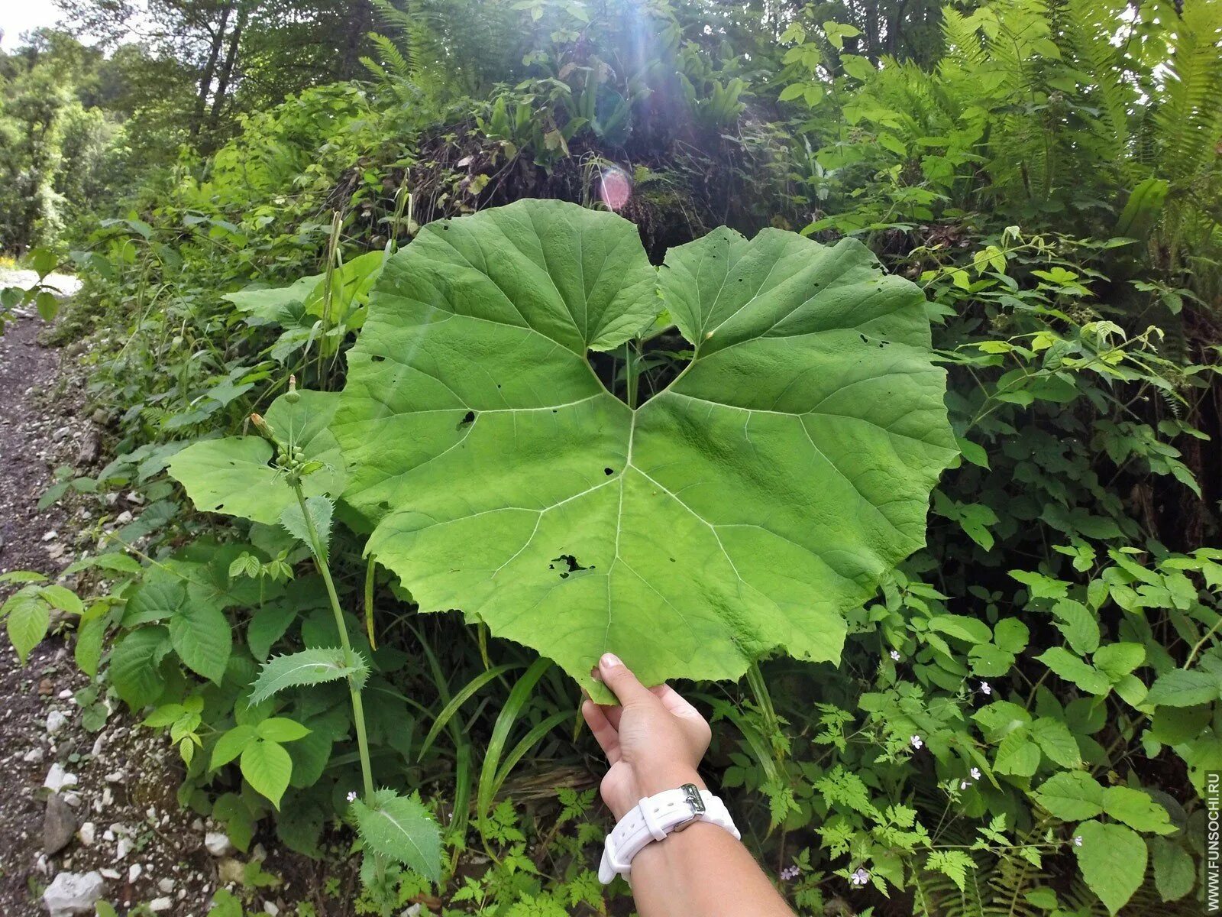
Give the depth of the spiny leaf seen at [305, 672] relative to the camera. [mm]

about 668 millimetres

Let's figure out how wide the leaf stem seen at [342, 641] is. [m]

about 0.009 metres

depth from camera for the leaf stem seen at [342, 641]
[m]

about 0.694 metres

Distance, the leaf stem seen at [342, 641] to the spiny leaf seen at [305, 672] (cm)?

about 4.0 centimetres

